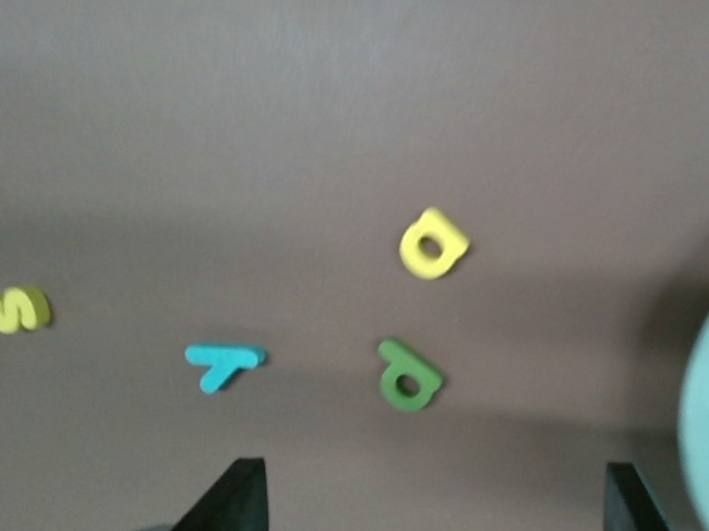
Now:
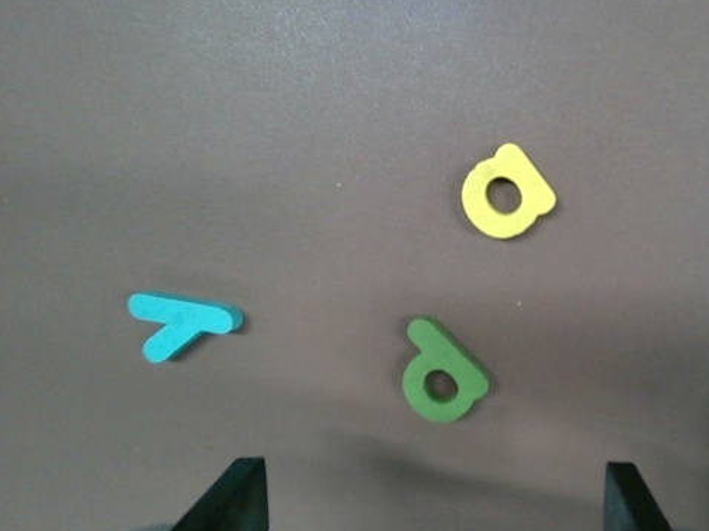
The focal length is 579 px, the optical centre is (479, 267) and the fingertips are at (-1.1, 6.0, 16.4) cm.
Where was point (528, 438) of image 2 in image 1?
[475, 415]
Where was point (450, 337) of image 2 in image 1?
[410, 350]
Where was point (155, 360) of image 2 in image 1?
[209, 392]
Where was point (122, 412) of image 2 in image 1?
[191, 431]
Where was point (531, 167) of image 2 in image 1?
[448, 222]
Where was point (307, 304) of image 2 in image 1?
[307, 339]
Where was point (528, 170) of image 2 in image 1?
[446, 225]
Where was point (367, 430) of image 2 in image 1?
[360, 425]
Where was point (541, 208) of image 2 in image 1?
[458, 253]
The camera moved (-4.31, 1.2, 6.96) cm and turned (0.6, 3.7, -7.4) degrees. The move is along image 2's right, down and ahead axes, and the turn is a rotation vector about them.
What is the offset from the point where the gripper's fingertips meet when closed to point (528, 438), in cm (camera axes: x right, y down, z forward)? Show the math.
Match in image 1: (475, 415)
Lens distortion: small
Without the rotation = (475, 415) rotated by (-0.6, -3.7, 7.4) degrees = (418, 418)
Shift in x = 418 - 528 = -110 px
Pixels from centre = 418 - 479 = -61 px
Depth = (focal length * move right - pixels from centre * move ahead) / shift = (579 * (-4.31) - (-61) * 6.96) / (-110) = (-2495.49 - (-424.56)) / (-110) = -2070.93 / (-110) = 18.8 cm
Right of the camera = (x - centre x) * depth / focal length = (528 - 479) * 18.8 / 579 = 1.6 cm
Down from the camera = (y - centre y) * depth / focal length = (438 - 267) * 18.8 / 579 = 5.6 cm
Offset = (right, down, depth) - fingertips = (1.6, 5.6, 18.8) - (-1.1, 6.0, 16.4) = (2.7, -0.4, 2.4) cm
Would the fingertips close on that exact spot? no
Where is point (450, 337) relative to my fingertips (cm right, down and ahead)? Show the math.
Match in image 1: (410, 350)
Lens distortion: small
Without the rotation = (410, 350) rotated by (-0.6, -3.7, 7.4) degrees = (361, 345)
Shift in x = 361 - 450 = -89 px
Pixels from centre = 361 - 479 = -118 px
Depth = (focal length * move right - pixels from centre * move ahead) / shift = (579 * (-4.31) - (-118) * 6.96) / (-89) = (-2495.49 - (-821.28)) / (-89) = -1674.21 / (-89) = 18.8 cm
Right of the camera = (x - centre x) * depth / focal length = (450 - 479) * 18.8 / 579 = -0.9 cm
Down from the camera = (y - centre y) * depth / focal length = (337 - 267) * 18.8 / 579 = 2.3 cm
Offset = (right, down, depth) - fingertips = (-0.9, 2.3, 18.8) - (-1.1, 6.0, 16.4) = (0.2, -3.7, 2.4) cm
Would the fingertips close on that exact spot? no
